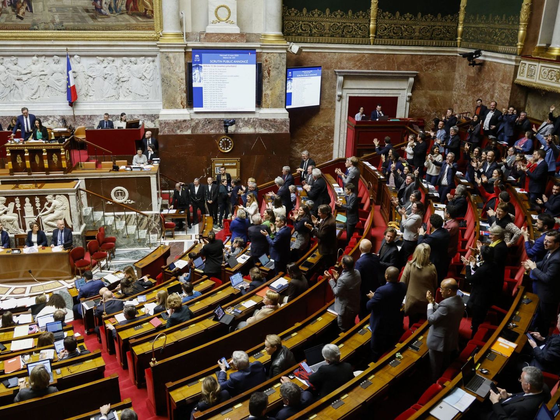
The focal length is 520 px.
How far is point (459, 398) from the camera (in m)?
4.352
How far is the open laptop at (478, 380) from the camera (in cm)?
454.3
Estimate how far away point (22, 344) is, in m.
7.203
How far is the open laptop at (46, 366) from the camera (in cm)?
621.9
